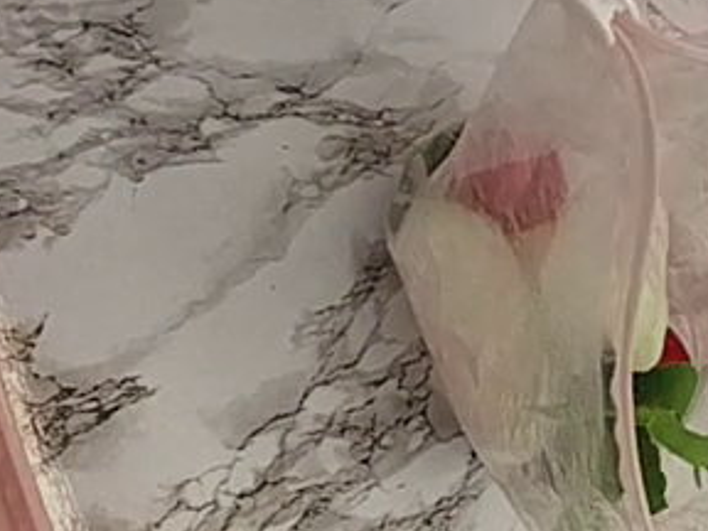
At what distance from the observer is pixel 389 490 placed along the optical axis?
394 mm

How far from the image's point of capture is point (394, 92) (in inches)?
18.57

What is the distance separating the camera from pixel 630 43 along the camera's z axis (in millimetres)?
154

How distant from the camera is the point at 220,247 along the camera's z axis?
398 mm

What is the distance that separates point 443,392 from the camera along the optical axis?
0.423 m

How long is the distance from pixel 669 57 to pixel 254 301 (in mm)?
271

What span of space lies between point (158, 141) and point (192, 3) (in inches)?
3.44

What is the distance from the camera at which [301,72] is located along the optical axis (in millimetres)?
449

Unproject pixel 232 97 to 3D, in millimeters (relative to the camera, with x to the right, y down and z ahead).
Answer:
(-64, -87, 426)

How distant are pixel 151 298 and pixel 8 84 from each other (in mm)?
125

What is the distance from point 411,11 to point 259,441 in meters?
0.279

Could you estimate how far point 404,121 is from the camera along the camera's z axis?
18.41 inches

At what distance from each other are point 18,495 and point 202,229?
168 millimetres

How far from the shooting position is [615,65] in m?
0.158

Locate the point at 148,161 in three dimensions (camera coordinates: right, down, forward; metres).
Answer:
(-0.100, -0.049, 0.395)

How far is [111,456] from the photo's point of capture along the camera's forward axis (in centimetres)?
34.6

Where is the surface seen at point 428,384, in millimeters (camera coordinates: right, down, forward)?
(38, 61, 421)
